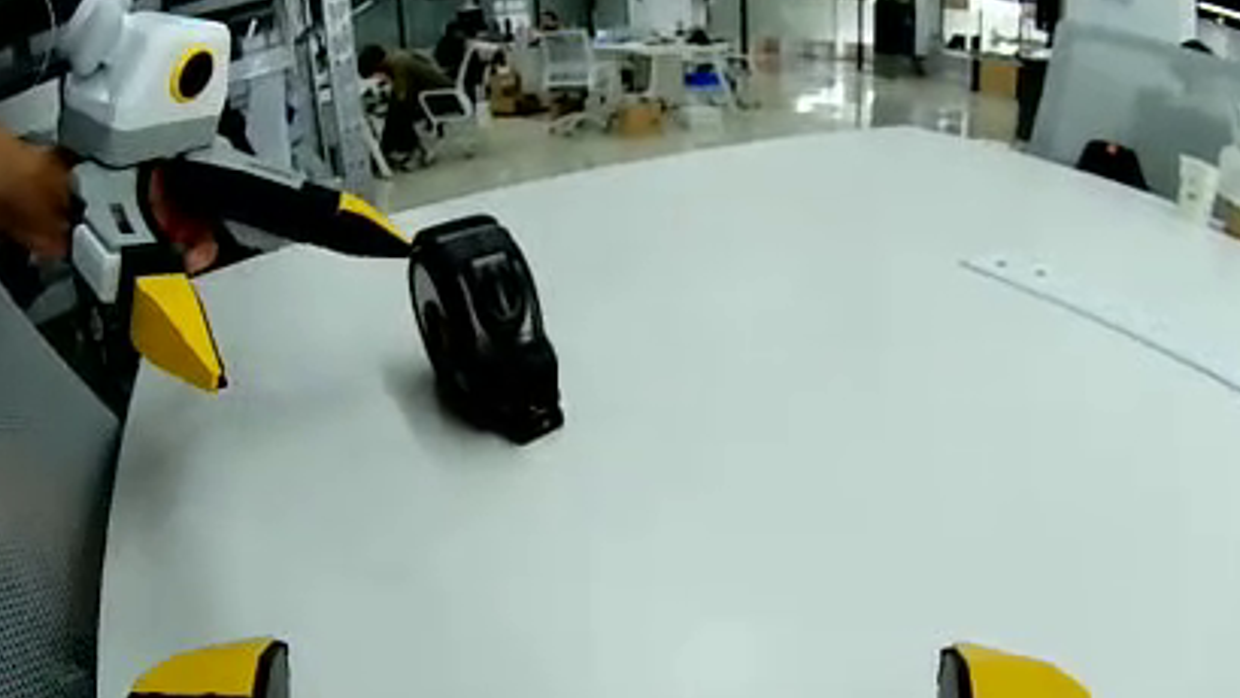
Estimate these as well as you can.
Looking at this picture, how long is the black tape measure?
A: 14 inches
B: 8 inches
C: 4 inches
D: 26 inches
Answer:
C
